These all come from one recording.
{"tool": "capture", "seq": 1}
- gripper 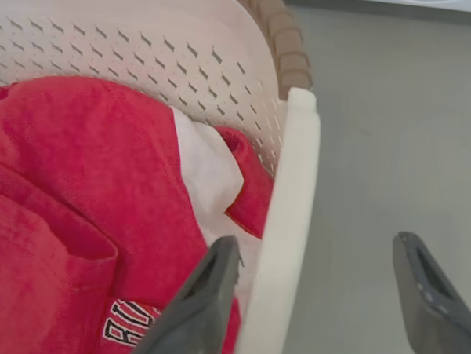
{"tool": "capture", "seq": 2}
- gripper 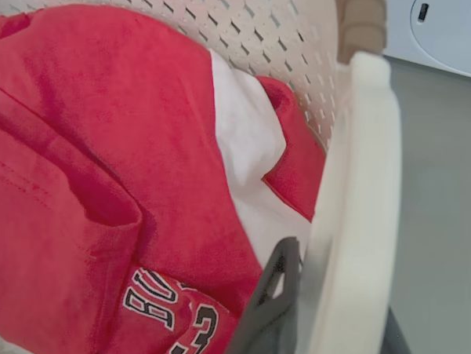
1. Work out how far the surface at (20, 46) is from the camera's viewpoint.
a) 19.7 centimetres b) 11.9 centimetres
a) 19.7 centimetres
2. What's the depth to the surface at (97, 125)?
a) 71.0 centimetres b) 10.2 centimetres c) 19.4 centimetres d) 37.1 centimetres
c) 19.4 centimetres
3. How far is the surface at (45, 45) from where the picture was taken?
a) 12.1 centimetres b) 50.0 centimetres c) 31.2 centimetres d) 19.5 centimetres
d) 19.5 centimetres
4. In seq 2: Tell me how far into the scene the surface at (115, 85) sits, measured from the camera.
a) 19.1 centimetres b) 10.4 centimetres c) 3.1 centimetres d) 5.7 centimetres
a) 19.1 centimetres
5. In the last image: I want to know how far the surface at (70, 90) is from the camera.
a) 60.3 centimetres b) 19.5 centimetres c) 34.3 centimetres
b) 19.5 centimetres
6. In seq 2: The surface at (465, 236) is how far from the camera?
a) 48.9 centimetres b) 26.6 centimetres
b) 26.6 centimetres
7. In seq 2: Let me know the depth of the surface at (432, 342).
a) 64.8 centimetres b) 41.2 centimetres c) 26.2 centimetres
c) 26.2 centimetres
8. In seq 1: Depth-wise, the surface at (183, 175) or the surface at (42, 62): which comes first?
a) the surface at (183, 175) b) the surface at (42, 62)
a) the surface at (183, 175)
